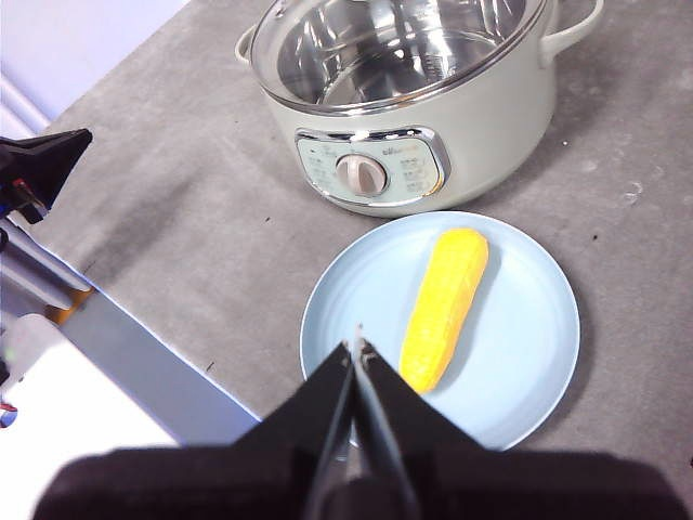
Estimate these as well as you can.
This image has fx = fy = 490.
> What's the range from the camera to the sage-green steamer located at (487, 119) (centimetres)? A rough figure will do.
35
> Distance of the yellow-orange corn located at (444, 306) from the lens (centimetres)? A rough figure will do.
34
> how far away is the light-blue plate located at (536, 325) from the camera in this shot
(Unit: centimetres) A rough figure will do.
35
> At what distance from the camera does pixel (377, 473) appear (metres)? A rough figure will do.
0.09
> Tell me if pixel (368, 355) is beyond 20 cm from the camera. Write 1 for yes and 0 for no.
0
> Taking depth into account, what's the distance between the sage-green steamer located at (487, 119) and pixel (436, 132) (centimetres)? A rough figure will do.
4
